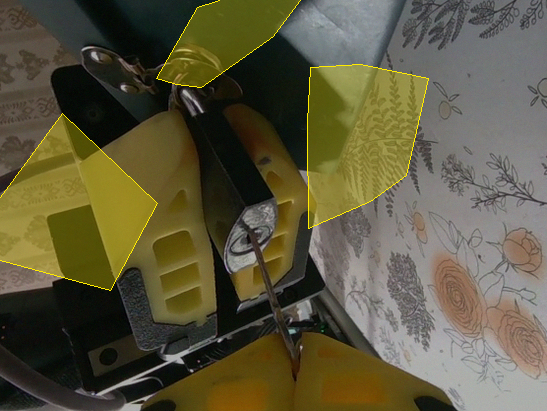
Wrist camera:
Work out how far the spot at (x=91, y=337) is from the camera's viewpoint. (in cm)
The depth is 14.5 cm.
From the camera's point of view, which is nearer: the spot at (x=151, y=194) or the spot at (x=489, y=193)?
That's the spot at (x=151, y=194).
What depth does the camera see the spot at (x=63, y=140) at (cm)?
Looks like 69.0 cm.
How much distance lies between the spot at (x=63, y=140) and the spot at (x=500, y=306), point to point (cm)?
My estimate is 72.7 cm.
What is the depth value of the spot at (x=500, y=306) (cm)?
Around 15.4 cm.
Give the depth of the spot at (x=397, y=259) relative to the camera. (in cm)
I'd say 24.7 cm.
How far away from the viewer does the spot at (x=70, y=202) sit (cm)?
Maybe 71.2 cm.
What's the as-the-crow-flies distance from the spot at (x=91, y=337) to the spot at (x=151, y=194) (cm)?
approx 7.9 cm
